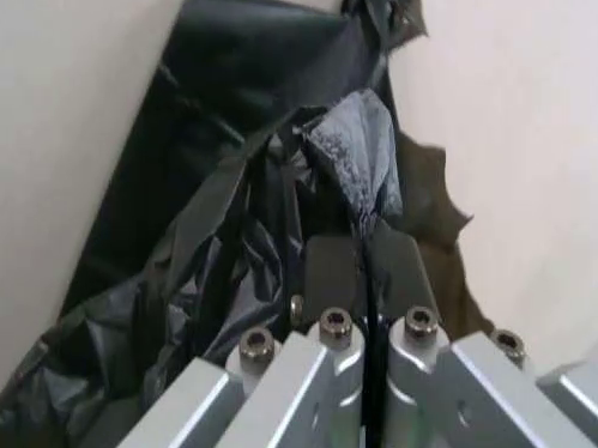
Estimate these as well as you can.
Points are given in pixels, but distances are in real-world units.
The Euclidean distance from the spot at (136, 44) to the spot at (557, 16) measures 20 inches.
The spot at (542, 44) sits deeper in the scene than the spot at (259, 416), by 17 inches.
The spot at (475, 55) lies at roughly 17 inches from the camera.
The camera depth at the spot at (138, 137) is 11 inches.
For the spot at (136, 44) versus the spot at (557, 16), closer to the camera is the spot at (136, 44).
